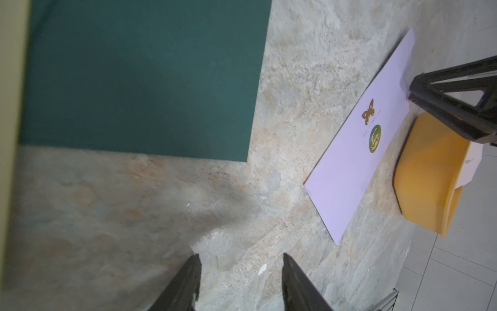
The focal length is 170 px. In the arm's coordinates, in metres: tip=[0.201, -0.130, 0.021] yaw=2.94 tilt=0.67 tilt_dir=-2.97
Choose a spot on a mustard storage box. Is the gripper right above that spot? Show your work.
Mustard storage box: at (435, 149)
Going straight down, the gripper lands at: (229, 244)
Offset right in the image ≈ 0.314 m
Offset up in the image ≈ 0.027 m
Image right, in the arm's axes = (cos(yaw), sin(yaw)) = (cos(2.94), sin(2.94)) = (-0.980, 0.200)
Image up, in the arm's axes = (-sin(yaw), cos(yaw)) = (-0.200, -0.980)
Move = offset right · image right + offset up · image up = 0.314 · (-0.980, 0.200) + 0.027 · (-0.200, -0.980) = (-0.313, 0.036) m
Target = tip + move = (0.201, -0.130) + (-0.313, 0.036) = (-0.112, -0.094) m
Distance to move = √((-0.313)² + 0.036²) = 0.315 m
Lined up (within 0.02 m)? 0.315 ≥ 0.02, so no
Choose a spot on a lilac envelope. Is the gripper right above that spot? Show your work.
Lilac envelope: at (339, 179)
Going straight down, the gripper lands at: (229, 244)
Offset right in the image ≈ 0.127 m
Offset up in the image ≈ 0.013 m
Image right, in the arm's axes = (cos(yaw), sin(yaw)) = (cos(2.94), sin(2.94)) = (-0.980, 0.200)
Image up, in the arm's axes = (-sin(yaw), cos(yaw)) = (-0.200, -0.980)
Move = offset right · image right + offset up · image up = 0.127 · (-0.980, 0.200) + 0.013 · (-0.200, -0.980) = (-0.127, 0.013) m
Target = tip + move = (0.201, -0.130) + (-0.127, 0.013) = (0.074, -0.117) m
Distance to move = √((-0.127)² + 0.013²) = 0.128 m
Lined up (within 0.02 m)? 0.128 ≥ 0.02, so no
